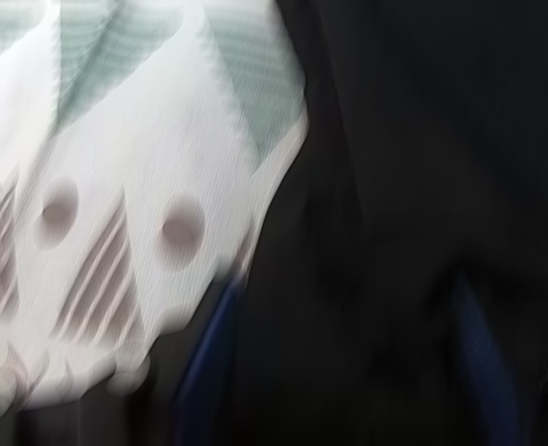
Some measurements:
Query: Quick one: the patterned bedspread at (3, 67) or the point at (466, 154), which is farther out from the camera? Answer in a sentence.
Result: Depth comparison of the point at (466, 154) and the patterned bedspread at (3, 67): the farther is the patterned bedspread at (3, 67).
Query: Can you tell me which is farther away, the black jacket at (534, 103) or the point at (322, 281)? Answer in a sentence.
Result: In this photo, of the black jacket at (534, 103) and the point at (322, 281), the more distant one is the black jacket at (534, 103).
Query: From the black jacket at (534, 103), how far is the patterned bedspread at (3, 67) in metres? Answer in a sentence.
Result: In the real scene, the black jacket at (534, 103) and the patterned bedspread at (3, 67) are separated by 0.228 meters, point to point.
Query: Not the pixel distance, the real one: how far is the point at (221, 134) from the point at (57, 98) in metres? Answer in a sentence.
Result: In the real scene, the point at (221, 134) and the point at (57, 98) are separated by 0.071 meters, point to point.
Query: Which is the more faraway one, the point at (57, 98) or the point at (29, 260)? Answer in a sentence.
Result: Of the point at (57, 98) and the point at (29, 260), the more remote from the camera is the point at (57, 98).
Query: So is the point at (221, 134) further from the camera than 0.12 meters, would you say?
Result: Yes.
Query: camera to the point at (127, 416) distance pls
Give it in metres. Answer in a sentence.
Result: The point at (127, 416) lies at roughly 0.070 meters from the camera.
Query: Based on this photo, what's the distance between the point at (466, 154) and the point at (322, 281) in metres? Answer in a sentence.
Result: The vector from the point at (466, 154) to the point at (322, 281) has a length of 0.063 meters.
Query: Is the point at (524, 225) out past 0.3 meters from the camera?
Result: No.
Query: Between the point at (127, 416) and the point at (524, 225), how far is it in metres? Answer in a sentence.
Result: From the point at (524, 225) to the point at (127, 416) it is 0.123 meters.
